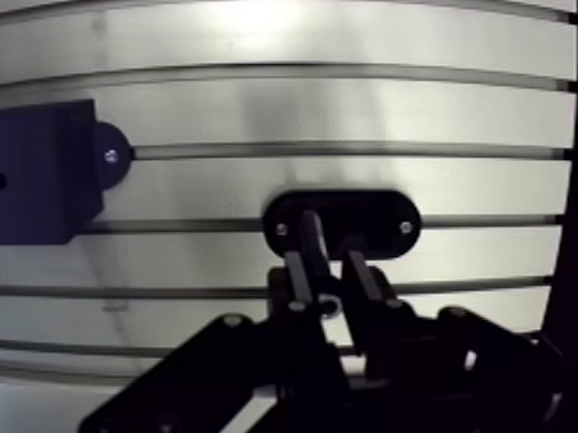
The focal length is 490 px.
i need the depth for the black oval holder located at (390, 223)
30.9 centimeters
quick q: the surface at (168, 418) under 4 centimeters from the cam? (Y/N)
N
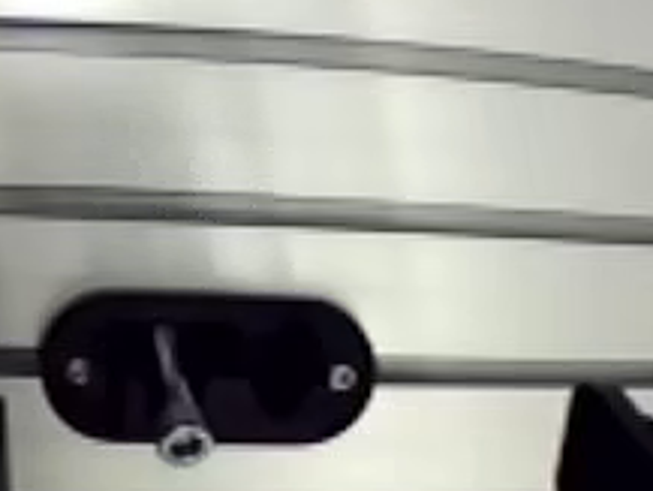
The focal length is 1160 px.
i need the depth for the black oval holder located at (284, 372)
33.6 centimeters
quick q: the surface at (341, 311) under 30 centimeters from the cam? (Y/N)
N
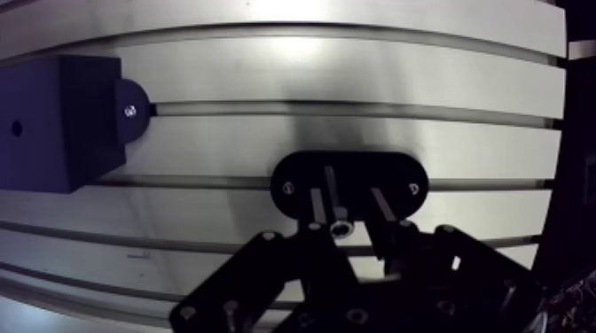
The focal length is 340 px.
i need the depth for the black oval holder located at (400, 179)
20.7 centimeters
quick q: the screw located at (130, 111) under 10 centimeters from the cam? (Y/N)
N
